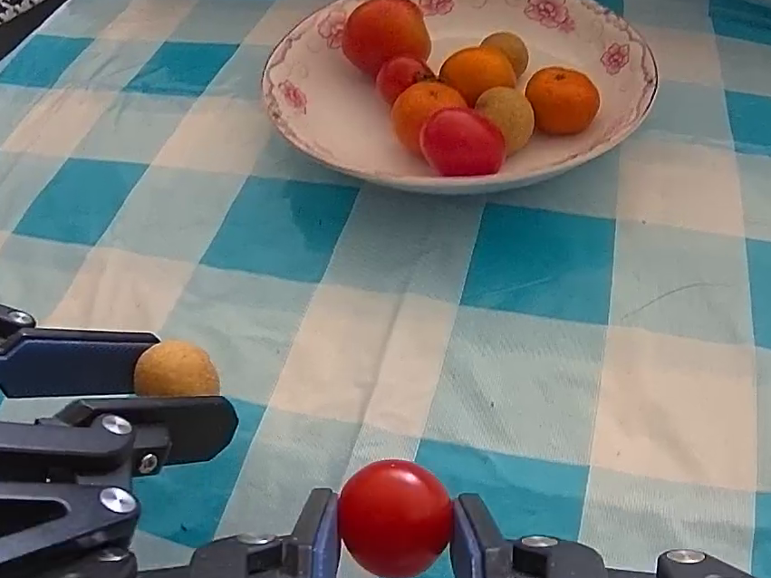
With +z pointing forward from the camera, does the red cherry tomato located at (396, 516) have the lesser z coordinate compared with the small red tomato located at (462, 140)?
yes
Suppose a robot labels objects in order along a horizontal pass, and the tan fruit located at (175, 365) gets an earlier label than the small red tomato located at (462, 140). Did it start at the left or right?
left
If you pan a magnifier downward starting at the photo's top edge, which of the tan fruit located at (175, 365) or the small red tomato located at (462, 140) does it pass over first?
the small red tomato
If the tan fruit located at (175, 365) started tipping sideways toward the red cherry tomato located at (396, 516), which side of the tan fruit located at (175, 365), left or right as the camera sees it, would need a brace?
right
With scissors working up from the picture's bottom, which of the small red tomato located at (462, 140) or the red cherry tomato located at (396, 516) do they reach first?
the red cherry tomato
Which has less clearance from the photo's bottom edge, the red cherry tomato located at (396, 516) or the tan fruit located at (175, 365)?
the red cherry tomato
